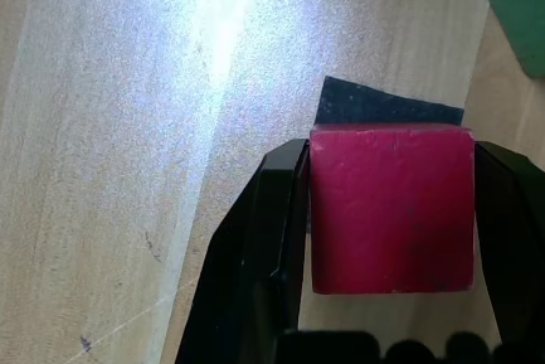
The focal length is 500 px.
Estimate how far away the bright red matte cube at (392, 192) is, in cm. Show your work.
Physical size ≈ 4.3 cm
Edge pixels: (392, 125), (392, 292)
Apparent size = 292 - 125 = 167 px
Distance = focal length * physical size / apparent size = 500 * 4.3 / 167 = 12.9 cm
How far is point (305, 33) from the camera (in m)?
0.173
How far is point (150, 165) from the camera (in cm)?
17.0
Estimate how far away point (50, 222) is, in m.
0.167
